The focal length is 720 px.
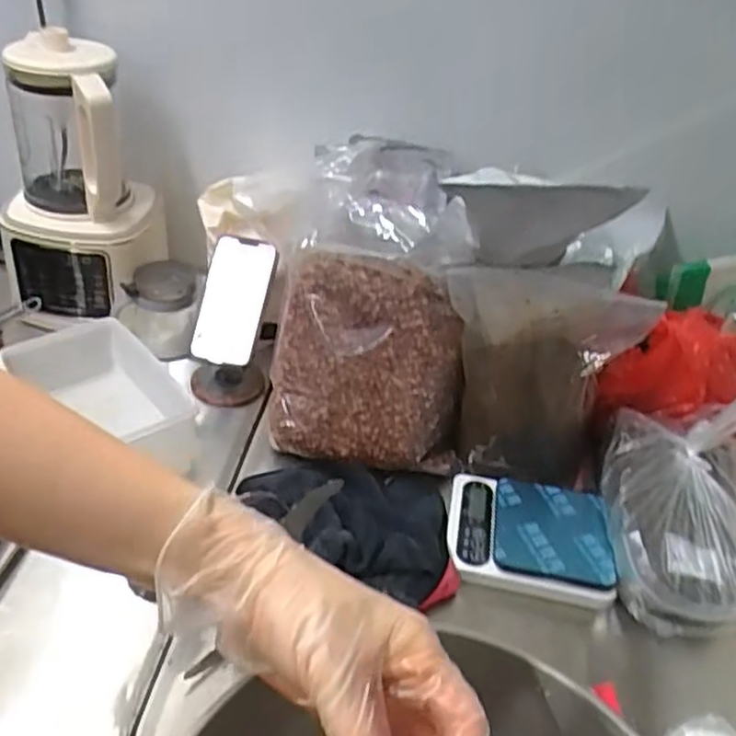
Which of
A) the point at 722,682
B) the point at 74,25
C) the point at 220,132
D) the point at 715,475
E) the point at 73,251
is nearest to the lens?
the point at 722,682

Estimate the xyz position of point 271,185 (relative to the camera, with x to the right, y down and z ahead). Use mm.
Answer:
(-120, -228, 899)

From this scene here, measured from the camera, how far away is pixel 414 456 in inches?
30.91

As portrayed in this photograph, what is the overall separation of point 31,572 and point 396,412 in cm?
38.9

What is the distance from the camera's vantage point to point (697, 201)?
1.044 metres

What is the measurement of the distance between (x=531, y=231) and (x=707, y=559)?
36.5cm

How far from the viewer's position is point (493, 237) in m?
0.726

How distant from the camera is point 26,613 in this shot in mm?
658

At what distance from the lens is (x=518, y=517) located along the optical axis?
0.775 metres

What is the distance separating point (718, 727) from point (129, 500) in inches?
22.69

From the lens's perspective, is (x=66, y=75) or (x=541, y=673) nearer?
(x=541, y=673)

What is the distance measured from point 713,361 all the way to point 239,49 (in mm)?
768

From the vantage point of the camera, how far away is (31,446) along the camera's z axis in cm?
31.2

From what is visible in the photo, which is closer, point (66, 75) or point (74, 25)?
point (66, 75)

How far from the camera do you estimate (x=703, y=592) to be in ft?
2.235

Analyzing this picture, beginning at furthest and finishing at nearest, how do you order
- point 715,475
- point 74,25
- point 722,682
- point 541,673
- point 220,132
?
point 220,132 → point 74,25 → point 715,475 → point 722,682 → point 541,673

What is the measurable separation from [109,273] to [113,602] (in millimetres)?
431

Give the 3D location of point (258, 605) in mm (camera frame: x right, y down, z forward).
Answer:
(-48, 105, 316)

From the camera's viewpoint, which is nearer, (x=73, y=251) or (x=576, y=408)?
(x=576, y=408)

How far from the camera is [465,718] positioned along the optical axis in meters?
0.308

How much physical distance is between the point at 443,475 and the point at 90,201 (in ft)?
1.845

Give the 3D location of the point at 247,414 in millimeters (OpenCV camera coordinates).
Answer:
(-150, 58, 898)

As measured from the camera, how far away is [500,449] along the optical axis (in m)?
0.835
